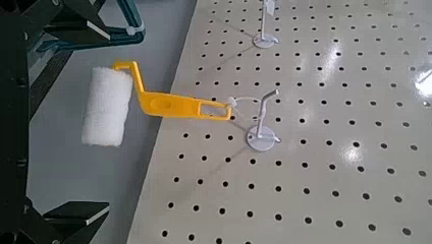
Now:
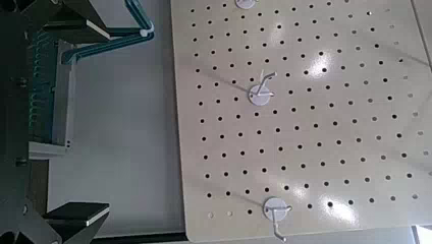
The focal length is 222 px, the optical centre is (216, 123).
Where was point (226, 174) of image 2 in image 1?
[192, 238]
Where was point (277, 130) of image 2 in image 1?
[277, 189]
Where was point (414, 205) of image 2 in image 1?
out of view
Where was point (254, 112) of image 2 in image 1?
[249, 158]
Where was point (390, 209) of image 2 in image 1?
out of view
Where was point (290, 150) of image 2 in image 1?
[293, 224]
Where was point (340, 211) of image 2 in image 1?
out of view
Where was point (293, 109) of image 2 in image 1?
[304, 164]
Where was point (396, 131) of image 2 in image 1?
out of view
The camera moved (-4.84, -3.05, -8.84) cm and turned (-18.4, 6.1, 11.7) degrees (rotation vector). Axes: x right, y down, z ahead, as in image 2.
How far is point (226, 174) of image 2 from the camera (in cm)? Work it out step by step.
Same point in image 1: (192, 238)
Lens distortion: small
Corrected for the turn = (192, 238) rotated by (18.4, -6.1, -11.7) degrees = (186, 164)
Shift in x = 186 - 226 = -40 px
Pixels from centre = 186 - 216 = -30 px
Depth = (focal length * move right - pixels from centre * move ahead) / shift = (222 * (-4.84) - (-30) * (-8.84)) / (-40) = (-1074.48 - 265.2) / (-40) = -1339.68 / (-40) = 33.5 cm
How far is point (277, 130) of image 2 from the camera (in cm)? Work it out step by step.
Same point in image 1: (277, 189)
Lens distortion: small
Corrected for the turn = (277, 189) rotated by (18.4, -6.1, -11.7) degrees = (255, 105)
Shift in y = 105 - 130 = -25 px
Pixels from centre = 105 - 123 = -18 px
Depth = (focal length * move down - pixels from centre * move ahead) / shift = (222 * (-3.05) - (-18) * (-8.84)) / (-25) = (-677.1 - 159.12) / (-25) = -836.22 / (-25) = 33.4 cm
